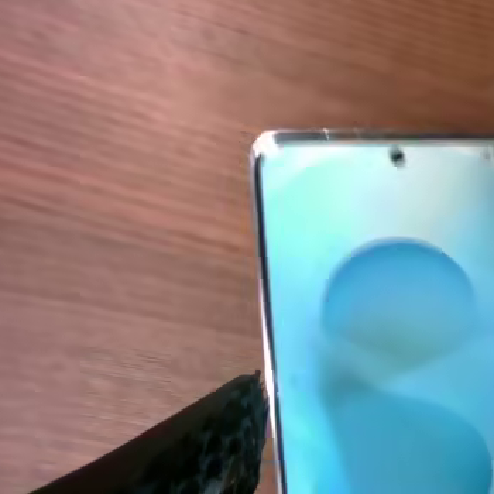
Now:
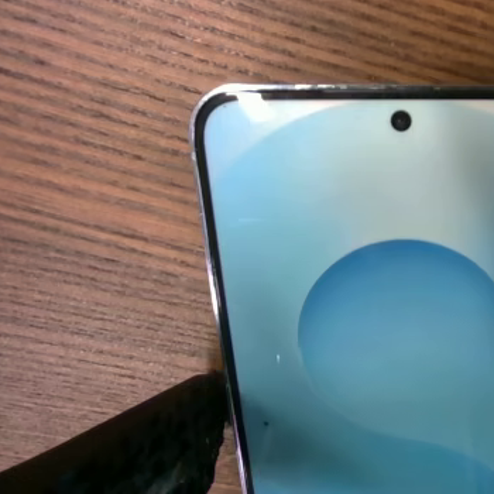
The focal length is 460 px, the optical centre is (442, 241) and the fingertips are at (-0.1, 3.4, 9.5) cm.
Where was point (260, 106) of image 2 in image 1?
[298, 149]
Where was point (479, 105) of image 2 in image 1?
[451, 146]
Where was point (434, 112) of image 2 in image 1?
[421, 149]
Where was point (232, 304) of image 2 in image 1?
[273, 290]
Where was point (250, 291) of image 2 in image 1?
[288, 276]
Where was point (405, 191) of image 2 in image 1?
[401, 205]
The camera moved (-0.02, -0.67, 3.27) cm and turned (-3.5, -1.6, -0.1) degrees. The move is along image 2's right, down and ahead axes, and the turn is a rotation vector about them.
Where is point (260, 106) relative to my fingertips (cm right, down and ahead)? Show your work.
In image 1: (298, 149)
Lens distortion: small
With the camera's turn undone = (298, 149) rotated by (3.5, 1.6, 0.1) degrees = (310, 120)
Parallax in x = 310 - 260 = 50 px
Pixels from centre = 310 - 442 = -132 px
Depth = (focal length · move right - pixels from centre · move ahead) / parallax = (460 · (-0.02) - (-132) · 3.27) / 50 = (-9.2 - (-431.64)) / 50 = 422.44 / 50 = 8.4 cm
Right of the camera = (x - centre x) · depth / focal length = (260 - 442) · 8.4 / 460 = -3.3 cm
Down from the camera = (y - centre y) · depth / focal length = (106 - 241) · 8.4 / 460 = -2.5 cm
From the fingertips = (right, down, depth) - fingertips = (-3.3, -2.5, 8.4) - (-0.1, 3.4, 9.5) = (-3.2, -5.9, -1.1) cm
Between the fingers? no
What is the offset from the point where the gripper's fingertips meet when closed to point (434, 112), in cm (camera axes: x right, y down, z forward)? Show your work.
In image 1: (421, 149)
Lens distortion: small
With the camera's turn undone = (421, 149) rotated by (3.5, 1.6, 0.1) degrees = (434, 119)
Parallax in y = 119 - 112 = 7 px, too small to triangulate
Depth ≈ 8.1 cm
Right of the camera = (x - centre x) · depth / focal length = (434 - 442) · 8.1 / 460 = -0.1 cm
Down from the camera = (y - centre y) · depth / focal length = (112 - 241) · 8.1 / 460 = -2.3 cm
From the fingertips = (right, down, depth) - fingertips = (-0.1, -2.3, 8.1) - (-0.1, 3.4, 9.5) = (0.0, -5.7, -1.4) cm
Between the fingers? no
